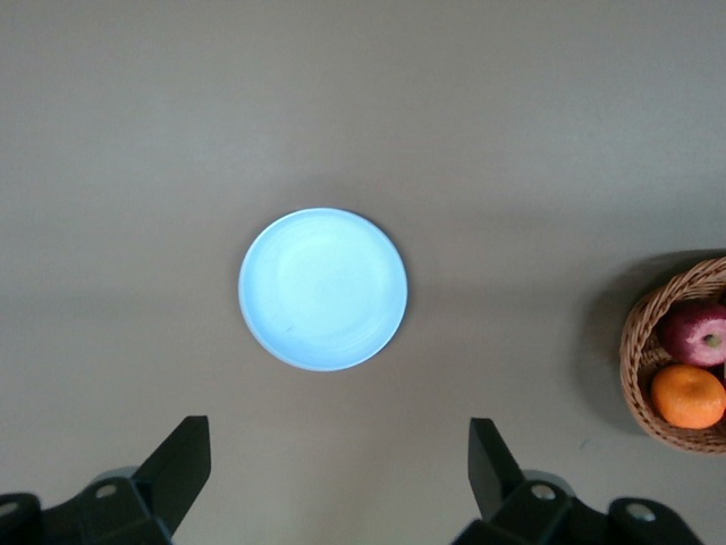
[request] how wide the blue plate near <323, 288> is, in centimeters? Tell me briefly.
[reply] The blue plate near <323, 288> is roughly 20.2 centimeters across.
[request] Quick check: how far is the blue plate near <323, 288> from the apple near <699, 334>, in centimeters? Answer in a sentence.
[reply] The apple near <699, 334> lies at a distance from the blue plate near <323, 288> of about 41.7 centimeters.
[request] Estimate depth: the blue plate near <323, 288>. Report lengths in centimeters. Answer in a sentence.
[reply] Relative to the camera, the blue plate near <323, 288> sits at a depth of 54.2 centimeters.
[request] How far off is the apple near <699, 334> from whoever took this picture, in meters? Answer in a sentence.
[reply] The camera sees the apple near <699, 334> at a depth of 0.463 meters.
